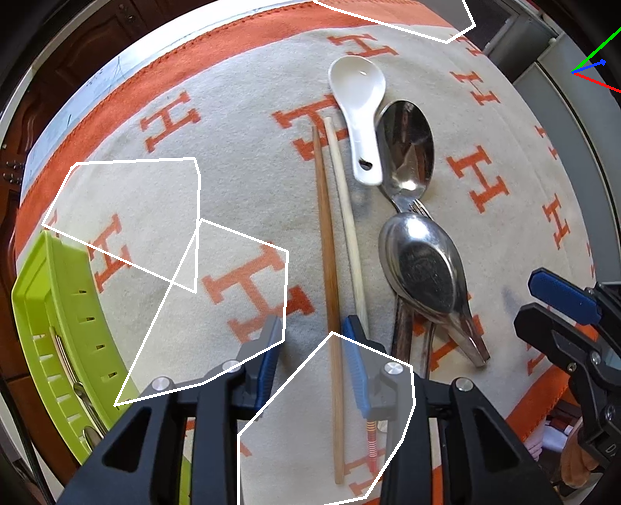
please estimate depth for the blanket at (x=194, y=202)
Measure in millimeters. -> 131 millimeters
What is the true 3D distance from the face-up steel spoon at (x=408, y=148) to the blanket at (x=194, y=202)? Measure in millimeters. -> 130 millimeters
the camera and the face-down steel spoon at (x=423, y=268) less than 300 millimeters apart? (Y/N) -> Y
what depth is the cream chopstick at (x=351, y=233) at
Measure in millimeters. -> 130 millimeters
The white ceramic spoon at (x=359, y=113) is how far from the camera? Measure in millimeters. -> 125 millimeters
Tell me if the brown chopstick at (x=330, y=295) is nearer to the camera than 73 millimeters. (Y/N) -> N
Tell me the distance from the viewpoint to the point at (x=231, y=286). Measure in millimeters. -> 129 millimeters
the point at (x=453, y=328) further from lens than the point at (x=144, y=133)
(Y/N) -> N
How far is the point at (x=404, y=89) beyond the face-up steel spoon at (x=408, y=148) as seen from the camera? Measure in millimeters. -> 22 millimeters
